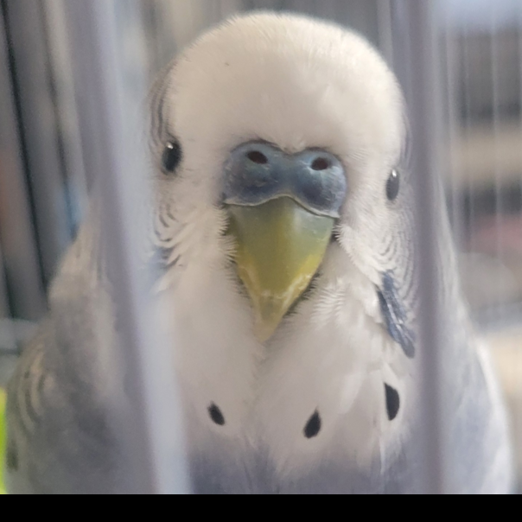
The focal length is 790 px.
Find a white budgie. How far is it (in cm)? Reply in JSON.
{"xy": [270, 286], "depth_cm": 7.0}
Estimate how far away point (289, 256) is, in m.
0.070
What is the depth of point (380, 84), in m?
0.073
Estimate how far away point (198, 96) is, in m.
0.074
